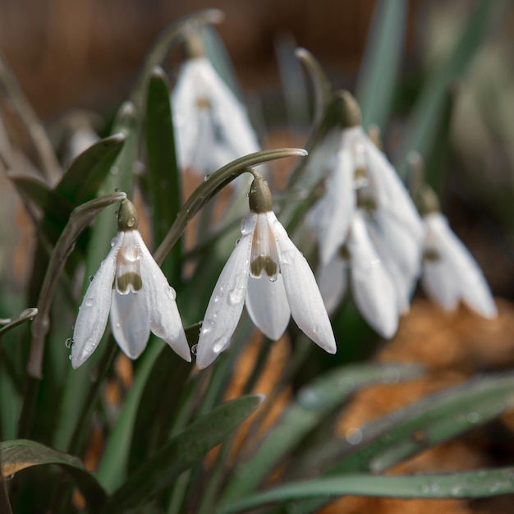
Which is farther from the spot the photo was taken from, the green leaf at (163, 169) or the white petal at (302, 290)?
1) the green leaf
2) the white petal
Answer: 1
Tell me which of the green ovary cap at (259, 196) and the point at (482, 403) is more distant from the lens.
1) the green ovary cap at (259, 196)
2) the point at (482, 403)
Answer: 2
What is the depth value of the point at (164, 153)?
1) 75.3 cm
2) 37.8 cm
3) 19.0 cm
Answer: 3
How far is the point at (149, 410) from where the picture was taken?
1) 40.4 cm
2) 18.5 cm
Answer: 2
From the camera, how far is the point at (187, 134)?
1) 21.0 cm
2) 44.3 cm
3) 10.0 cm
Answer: 1
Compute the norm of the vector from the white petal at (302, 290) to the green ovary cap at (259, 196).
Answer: 1.6 cm
